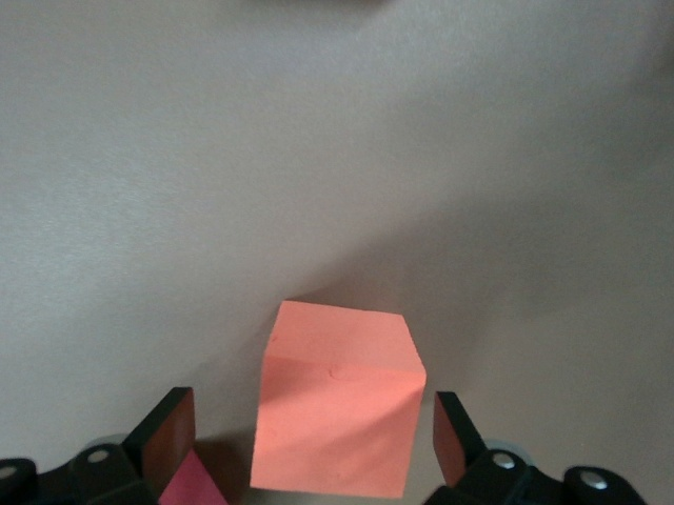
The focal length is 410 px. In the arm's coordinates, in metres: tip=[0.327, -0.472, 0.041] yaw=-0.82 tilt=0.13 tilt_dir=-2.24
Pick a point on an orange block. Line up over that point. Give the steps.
Orange block: pixel (337, 411)
Where the gripper would land: (314, 411)
Error right in the image: about 0.009 m
Error up in the image: about 0.008 m
Image right, in the arm's axes = (cos(yaw), sin(yaw)) = (cos(-0.82), sin(-0.82)) = (0.682, -0.731)
Image up, in the arm's axes = (-sin(yaw), cos(yaw)) = (0.731, 0.682)
Move = error right * image right + error up * image up = 0.009 * (0.682, -0.731) + 0.008 * (0.731, 0.682) = (0.012, -0.001) m
New position = tip + move = (0.327, -0.472) + (0.012, -0.001) = (0.339, -0.473) m
Length of the move = sqrt(0.012^2 + (-0.001)^2) = 0.012 m
Lined up already (within 0.02 m)? 0.012 < 0.02, so yes
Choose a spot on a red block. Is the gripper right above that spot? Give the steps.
Red block: pixel (190, 485)
Where the gripper would land: (314, 411)
Error right in the image: about -0.068 m
Error up in the image: about -0.062 m
Image right, in the arm's axes = (cos(yaw), sin(yaw)) = (cos(-0.82), sin(-0.82)) = (0.682, -0.731)
Image up, in the arm's axes = (-sin(yaw), cos(yaw)) = (0.731, 0.682)
Move = error right * image right + error up * image up = -0.068 * (0.682, -0.731) + (-0.062) * (0.731, 0.682) = (-0.092, 0.007) m
New position = tip + move = (0.327, -0.472) + (-0.092, 0.007) = (0.235, -0.465) m
Length of the move = sqrt((-0.092)^2 + 0.007^2) = 0.092 m
Lined up (within 0.02 m)? 0.092 >= 0.02, so no
